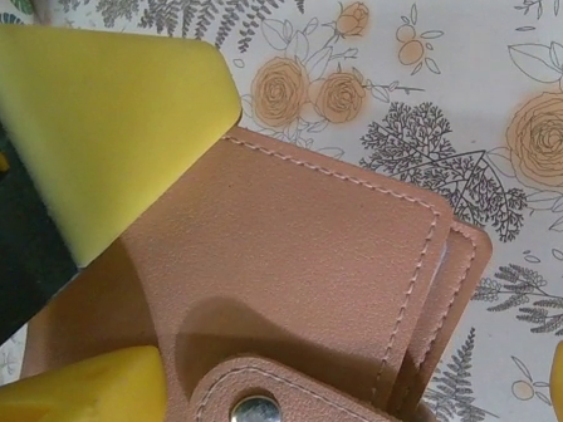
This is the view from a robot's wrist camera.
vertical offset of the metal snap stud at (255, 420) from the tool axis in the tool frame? 0.7 centimetres down
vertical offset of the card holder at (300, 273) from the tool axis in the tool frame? 1.6 centimetres up
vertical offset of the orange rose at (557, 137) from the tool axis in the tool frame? 0.4 centimetres up
